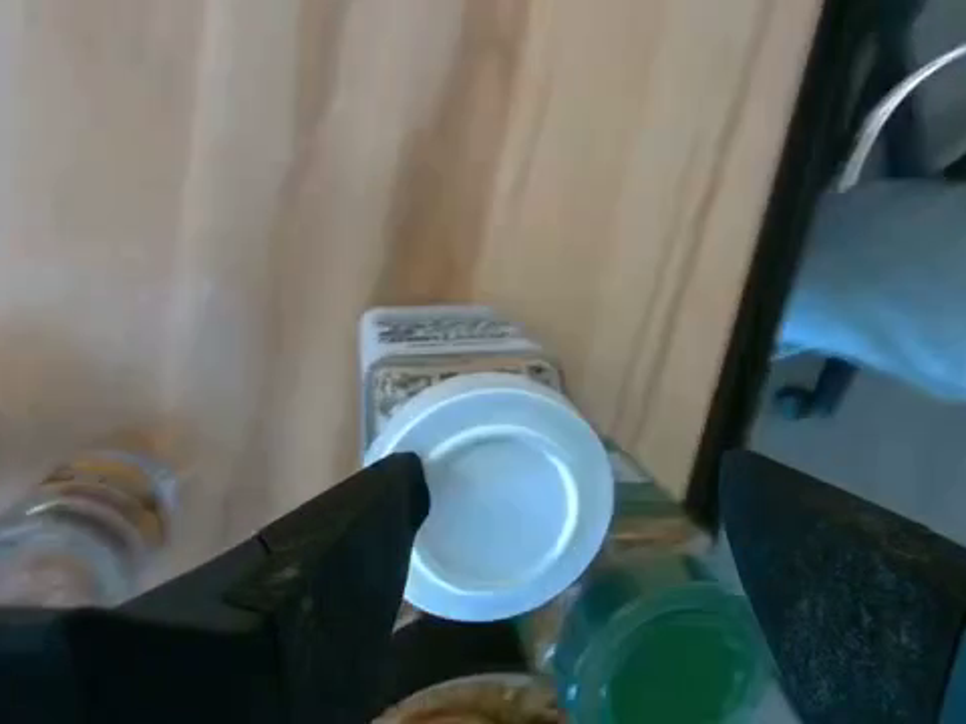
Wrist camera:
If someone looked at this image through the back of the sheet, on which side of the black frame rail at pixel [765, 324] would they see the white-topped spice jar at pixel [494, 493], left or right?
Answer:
Right.
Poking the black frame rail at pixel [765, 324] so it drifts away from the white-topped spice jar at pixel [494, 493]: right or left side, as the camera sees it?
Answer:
Left.
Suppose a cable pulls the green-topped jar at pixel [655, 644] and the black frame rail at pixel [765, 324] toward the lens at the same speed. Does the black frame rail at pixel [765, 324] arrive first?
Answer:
No.
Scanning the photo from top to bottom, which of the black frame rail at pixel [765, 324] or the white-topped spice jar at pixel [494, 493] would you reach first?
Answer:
The black frame rail.
